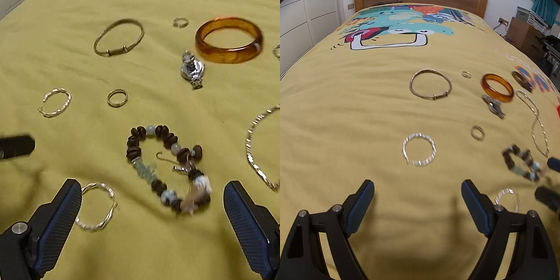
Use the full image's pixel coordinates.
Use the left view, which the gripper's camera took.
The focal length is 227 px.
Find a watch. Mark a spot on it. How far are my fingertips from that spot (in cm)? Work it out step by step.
Where the fingertips would meet: pixel (153, 185), depth ≈ 12.9 cm
Watch: pixel (191, 69), depth ≈ 21.3 cm
Ahead = object depth - fingertip depth = 21.3 - 12.9 = 8.4 cm
Right of the fingertips ≈ 3.8 cm
Down from the fingertips ≈ -8.8 cm
Straight-line distance = sqrt(ahead^2 + right^2 + down^2) = sqrt(8.4^2 + 3.8^2 + (-8.8)^2) = 12.7 cm
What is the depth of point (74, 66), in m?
0.267
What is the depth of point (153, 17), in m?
0.288
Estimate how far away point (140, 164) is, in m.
0.167
